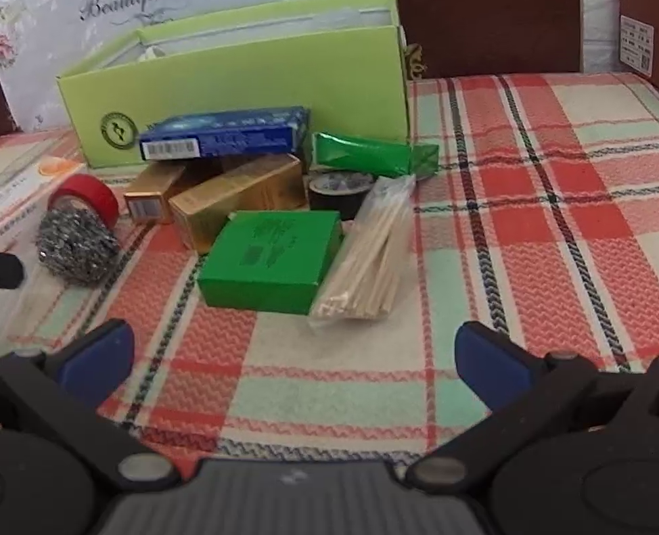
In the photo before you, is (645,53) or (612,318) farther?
(645,53)

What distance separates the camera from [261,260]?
0.788ft

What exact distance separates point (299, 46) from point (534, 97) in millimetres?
209

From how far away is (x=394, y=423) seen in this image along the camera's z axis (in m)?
0.183

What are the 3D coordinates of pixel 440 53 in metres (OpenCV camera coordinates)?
(0.113, -0.209, 0.457)

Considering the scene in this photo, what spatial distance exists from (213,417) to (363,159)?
0.554ft

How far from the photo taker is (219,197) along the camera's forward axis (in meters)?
0.277

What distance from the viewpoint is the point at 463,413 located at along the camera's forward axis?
0.181 meters

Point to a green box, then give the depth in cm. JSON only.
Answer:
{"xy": [270, 260], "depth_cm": 23.9}

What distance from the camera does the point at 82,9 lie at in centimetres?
45.3

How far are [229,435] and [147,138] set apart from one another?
0.706 feet

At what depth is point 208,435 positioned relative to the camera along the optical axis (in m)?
0.185

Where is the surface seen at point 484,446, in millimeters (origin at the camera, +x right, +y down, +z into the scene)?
(22, 26, 66)

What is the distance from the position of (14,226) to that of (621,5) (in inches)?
23.27

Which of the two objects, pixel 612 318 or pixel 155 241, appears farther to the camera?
pixel 155 241

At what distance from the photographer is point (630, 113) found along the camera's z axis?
0.341 m

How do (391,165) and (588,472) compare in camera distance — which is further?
(391,165)

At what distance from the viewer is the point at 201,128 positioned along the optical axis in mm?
312
